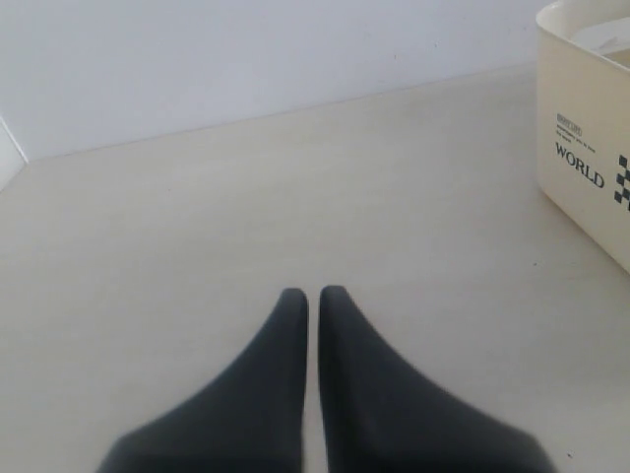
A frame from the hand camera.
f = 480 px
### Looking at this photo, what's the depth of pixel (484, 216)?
41.8 centimetres

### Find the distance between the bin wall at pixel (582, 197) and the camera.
35.5 centimetres

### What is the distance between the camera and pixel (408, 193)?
46.8 centimetres

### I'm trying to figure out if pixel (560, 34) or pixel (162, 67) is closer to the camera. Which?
pixel (560, 34)

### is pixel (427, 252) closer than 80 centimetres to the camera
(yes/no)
yes

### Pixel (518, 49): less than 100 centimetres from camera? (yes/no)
yes

